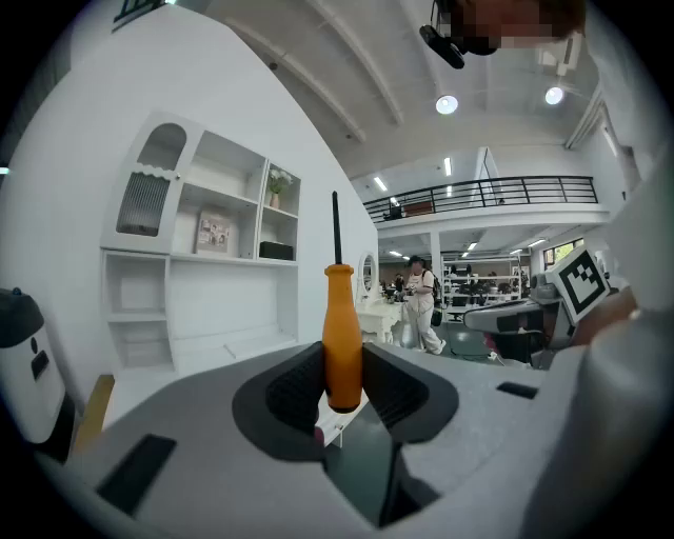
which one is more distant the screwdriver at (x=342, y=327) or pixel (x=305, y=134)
Pixel (x=305, y=134).

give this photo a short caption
gripper holding an orange-handled screwdriver

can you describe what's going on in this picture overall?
a gripper is holding up a tool with an orange handle and a thin dark shaft inside a big, bright white room. there's a white cabinet with open compartments on the left, and a person in light clothes is standing in the background. a railed upper level runs along the back under a high ceiling with lights.

